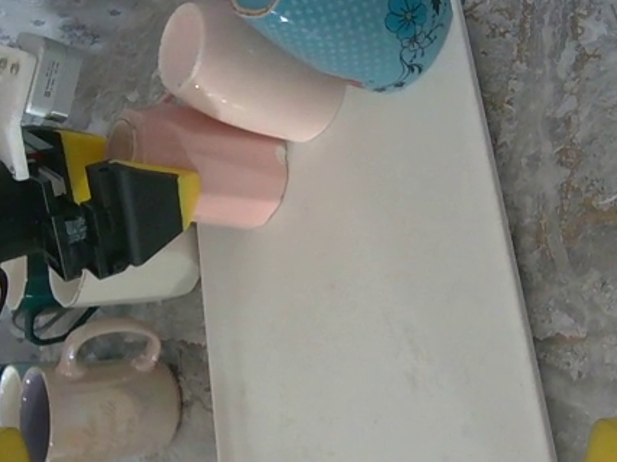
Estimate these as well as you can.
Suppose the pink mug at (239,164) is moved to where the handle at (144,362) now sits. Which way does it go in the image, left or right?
left
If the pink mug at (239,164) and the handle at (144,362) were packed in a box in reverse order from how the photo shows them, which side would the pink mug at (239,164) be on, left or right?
left
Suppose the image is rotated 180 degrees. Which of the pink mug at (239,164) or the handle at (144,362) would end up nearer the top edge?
the handle
